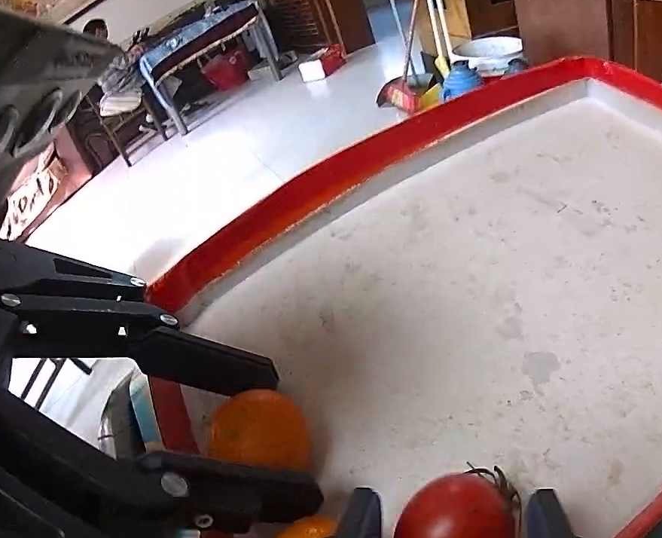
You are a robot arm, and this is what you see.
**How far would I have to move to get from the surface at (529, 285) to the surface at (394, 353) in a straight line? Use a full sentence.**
A string stretched from the surface at (529, 285) to the surface at (394, 353) would measure 6.0 centimeters.

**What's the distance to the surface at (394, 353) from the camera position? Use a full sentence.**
The surface at (394, 353) lies at roughly 17.2 centimeters from the camera.

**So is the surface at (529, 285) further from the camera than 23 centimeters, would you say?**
No.

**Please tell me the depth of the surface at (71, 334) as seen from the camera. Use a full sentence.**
The depth of the surface at (71, 334) is 13.7 centimeters.

